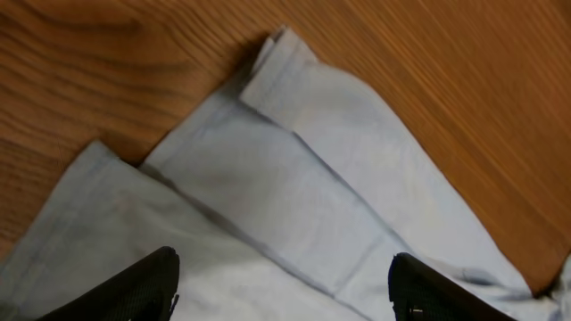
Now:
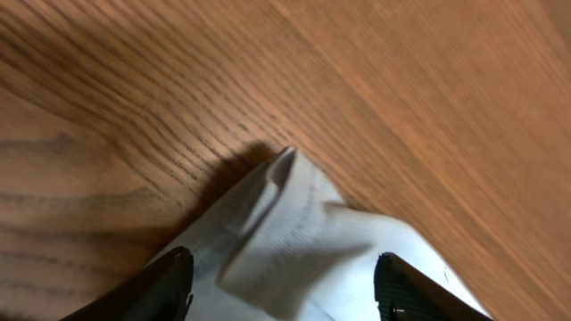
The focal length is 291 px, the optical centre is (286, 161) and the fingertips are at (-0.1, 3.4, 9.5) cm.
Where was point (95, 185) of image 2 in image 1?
[157, 56]
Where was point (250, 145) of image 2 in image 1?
[257, 34]
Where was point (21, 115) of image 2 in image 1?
[108, 6]
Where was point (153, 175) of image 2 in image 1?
[192, 51]
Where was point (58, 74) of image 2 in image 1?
out of view
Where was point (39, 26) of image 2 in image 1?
out of view
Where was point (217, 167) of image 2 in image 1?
[235, 49]
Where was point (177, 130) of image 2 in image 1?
[206, 21]
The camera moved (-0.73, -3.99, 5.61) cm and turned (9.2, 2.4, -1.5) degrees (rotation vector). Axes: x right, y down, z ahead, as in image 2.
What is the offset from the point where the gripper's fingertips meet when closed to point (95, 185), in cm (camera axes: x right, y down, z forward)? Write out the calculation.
In image 1: (157, 56)
Lens distortion: small
Without the rotation = (157, 56) rotated by (-9.2, -2.4, 1.5) degrees = (150, 102)
Parallax in y = 102 - 185 = -83 px
Pixels from centre = 102 - 161 = -59 px
Depth = (focal length × move down - pixels from centre × move ahead) / parallax = (291 × (-3.99) - (-59) × 5.61) / (-83) = (-1161.09 - (-330.99)) / (-83) = -830.1 / (-83) = 10.0 cm
Right of the camera = (x - centre x) × depth / focal length = (95 - 286) × 10.0 / 291 = -6.6 cm
Down from the camera = (y - centre y) × depth / focal length = (185 - 161) × 10.0 / 291 = 0.8 cm
From the fingertips = (right, down, depth) - fingertips = (-6.6, 0.8, 10.0) - (-0.1, 3.4, 9.5) = (-6.5, -2.6, 0.5) cm
If I closed now, would that point be between the fingertips? no
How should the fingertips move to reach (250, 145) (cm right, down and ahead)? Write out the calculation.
In image 1: (257, 34)
Lens distortion: small
Without the rotation = (257, 34) rotated by (-9.2, -2.4, 1.5) degrees = (249, 85)
Parallax in y = 85 - 145 = -60 px
Pixels from centre = 85 - 161 = -76 px
Depth = (focal length × move down - pixels from centre × move ahead) / parallax = (291 × (-3.99) - (-76) × 5.61) / (-60) = (-1161.09 - (-426.36)) / (-60) = -734.73 / (-60) = 12.2 cm
Right of the camera = (x - centre x) × depth / focal length = (250 - 286) × 12.2 / 291 = -1.5 cm
Down from the camera = (y - centre y) × depth / focal length = (145 - 161) × 12.2 / 291 = -0.7 cm
From the fingertips = (right, down, depth) - fingertips = (-1.5, -0.7, 12.2) - (-0.1, 3.4, 9.5) = (-1.4, -4.1, 2.7) cm
If I closed now, would that point be between the fingertips? no
